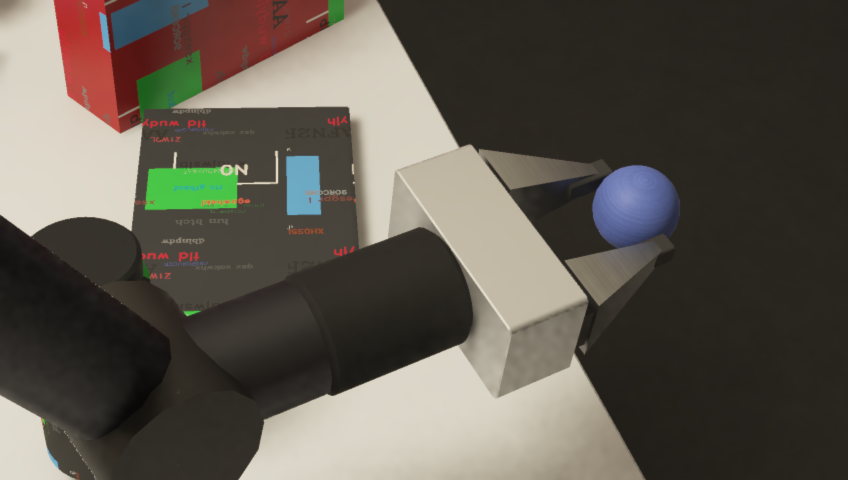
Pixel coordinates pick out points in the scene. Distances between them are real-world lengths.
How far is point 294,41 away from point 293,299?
50.3 centimetres

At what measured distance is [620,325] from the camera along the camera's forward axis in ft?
6.843

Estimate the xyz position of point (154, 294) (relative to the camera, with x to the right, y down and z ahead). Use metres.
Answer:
(-0.108, 0.022, 0.589)

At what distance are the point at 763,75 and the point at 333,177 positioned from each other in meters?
1.784

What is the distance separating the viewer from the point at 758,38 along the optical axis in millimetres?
2658

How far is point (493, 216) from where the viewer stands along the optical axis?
2.057 feet

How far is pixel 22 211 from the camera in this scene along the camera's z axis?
91.4cm

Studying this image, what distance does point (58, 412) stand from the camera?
1.704 feet

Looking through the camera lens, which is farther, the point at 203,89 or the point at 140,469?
the point at 203,89

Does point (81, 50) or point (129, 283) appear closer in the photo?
point (129, 283)

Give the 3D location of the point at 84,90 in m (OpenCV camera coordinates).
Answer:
(-0.228, -0.100, 0.984)

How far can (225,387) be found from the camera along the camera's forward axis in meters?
0.552

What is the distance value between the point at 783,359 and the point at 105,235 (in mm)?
1510

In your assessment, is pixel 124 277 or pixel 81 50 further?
pixel 81 50

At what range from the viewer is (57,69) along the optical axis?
103.0 centimetres

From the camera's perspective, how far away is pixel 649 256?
0.644 m

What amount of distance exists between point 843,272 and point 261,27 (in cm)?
139.3
